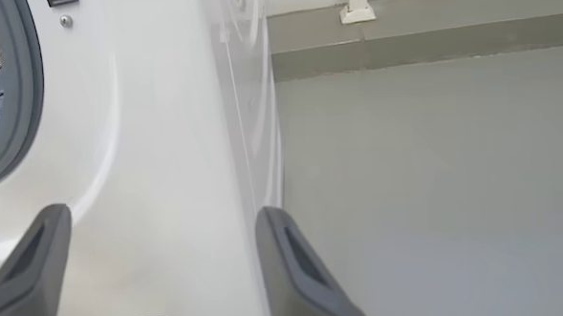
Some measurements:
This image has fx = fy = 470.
What distance separates the spot at (515, 54) from the camera, in centimeters?

108.5

How far is the spot at (81, 97) from where the picture was taken, in centimeters?

32.5

What distance is the spot at (545, 256) from the camera at, in centimeters?

65.3

Guess how far the spot at (256, 298) is from the lens. Answer in centimeters.

42.6

The spot at (21, 75) is less than 60 centimetres from camera, true?

yes

